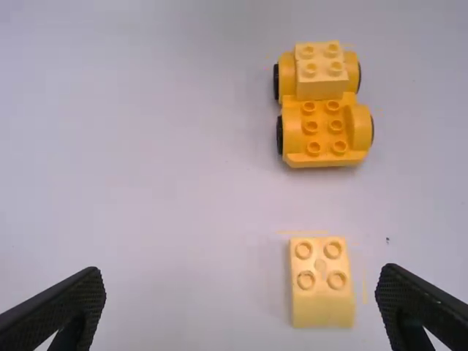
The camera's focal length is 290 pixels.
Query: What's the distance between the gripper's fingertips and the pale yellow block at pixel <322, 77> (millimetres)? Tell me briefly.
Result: The pale yellow block at pixel <322, 77> sits 146 mm from the gripper's fingertips.
